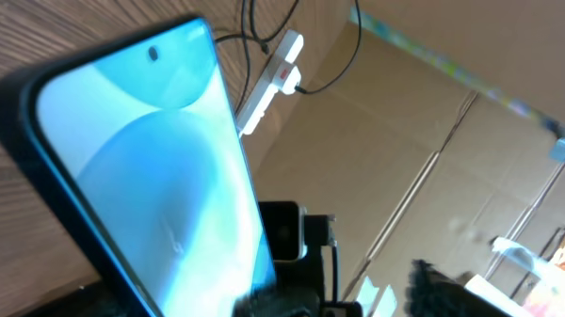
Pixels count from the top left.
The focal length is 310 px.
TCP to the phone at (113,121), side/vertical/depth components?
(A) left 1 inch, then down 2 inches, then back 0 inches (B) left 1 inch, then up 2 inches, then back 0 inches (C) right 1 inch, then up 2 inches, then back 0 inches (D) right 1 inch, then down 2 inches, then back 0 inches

B

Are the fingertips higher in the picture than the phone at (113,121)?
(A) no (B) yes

A

